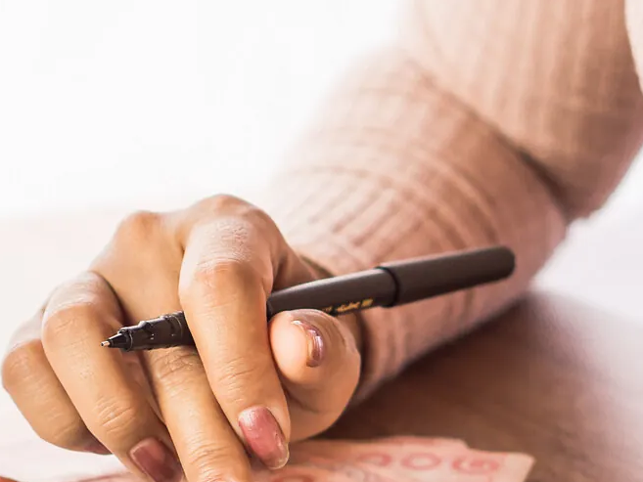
<question>How far back from the lens is the black pen? Answer in cm. Answer in a sentence.</question>
<answer>That's 69.3 cm.</answer>
<question>How far back from the lens is the spot at (x=519, y=147)? Answer in cm. Answer in a sentence.</question>
<answer>That's 86.9 cm.</answer>
<question>How far back from the lens is the spot at (x=436, y=225)? Answer in cm. Answer in a sentence.</question>
<answer>That's 82.9 cm.</answer>
<question>How far back from the lens is the spot at (x=537, y=18)? Answer in cm. Answer in a sentence.</question>
<answer>That's 84.0 cm.</answer>
<question>How far back from the lens is the spot at (x=90, y=318)? Answer in cm. Answer in a sentence.</question>
<answer>That's 67.5 cm.</answer>
<question>Say how far the black pen at (x=344, y=294) is from the spot at (x=537, y=18). Answer in cm. Tell me briefly.</question>
<answer>Just about 20.2 cm.</answer>
<question>dist the spot at (x=90, y=318) to the spot at (x=519, y=147)? Answer in cm. Tell me briefly.</question>
<answer>About 26.0 cm apart.</answer>
